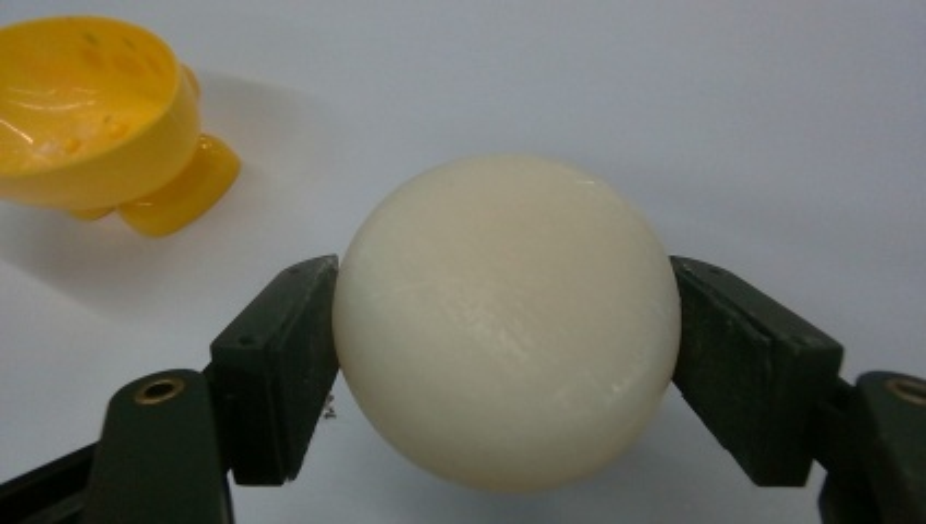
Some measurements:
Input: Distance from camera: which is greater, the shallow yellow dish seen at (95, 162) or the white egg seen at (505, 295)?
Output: the shallow yellow dish
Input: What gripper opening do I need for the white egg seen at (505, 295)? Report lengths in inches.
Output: 2.4 in
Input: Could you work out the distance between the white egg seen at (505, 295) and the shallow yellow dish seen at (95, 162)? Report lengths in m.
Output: 0.140 m
